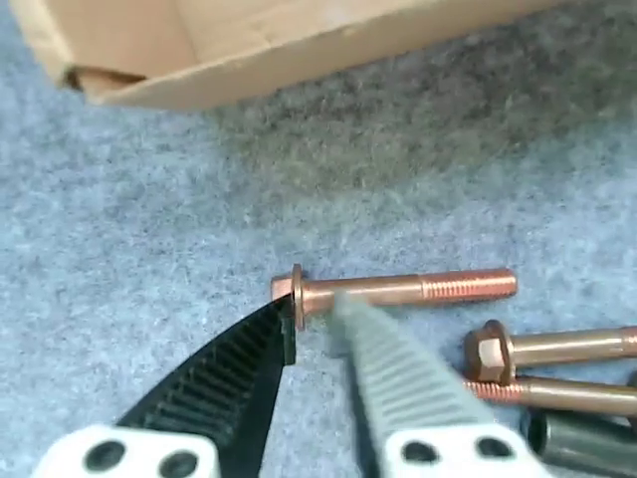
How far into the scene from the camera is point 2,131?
0.441 feet

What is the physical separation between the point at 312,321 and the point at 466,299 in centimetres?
4.9

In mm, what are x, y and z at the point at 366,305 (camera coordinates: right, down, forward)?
(13, 19, 125)

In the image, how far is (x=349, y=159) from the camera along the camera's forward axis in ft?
0.434

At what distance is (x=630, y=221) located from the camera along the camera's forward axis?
0.134 meters

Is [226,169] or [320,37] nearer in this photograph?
[320,37]

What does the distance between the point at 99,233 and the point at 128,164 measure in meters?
0.024

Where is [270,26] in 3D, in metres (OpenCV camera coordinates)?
(-0.013, -0.058, 0.123)

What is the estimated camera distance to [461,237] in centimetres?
13.8

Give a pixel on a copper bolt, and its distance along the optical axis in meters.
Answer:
[408,290], 0.136 meters

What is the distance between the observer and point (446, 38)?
12.0 cm

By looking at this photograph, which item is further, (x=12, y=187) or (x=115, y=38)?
(x=12, y=187)

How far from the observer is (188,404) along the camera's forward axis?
0.284ft

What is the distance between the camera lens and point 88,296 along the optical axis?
146mm

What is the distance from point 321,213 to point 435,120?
4.2 cm

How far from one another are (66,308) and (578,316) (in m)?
0.165

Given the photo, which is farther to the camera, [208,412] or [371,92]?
[371,92]

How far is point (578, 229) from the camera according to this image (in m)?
0.135
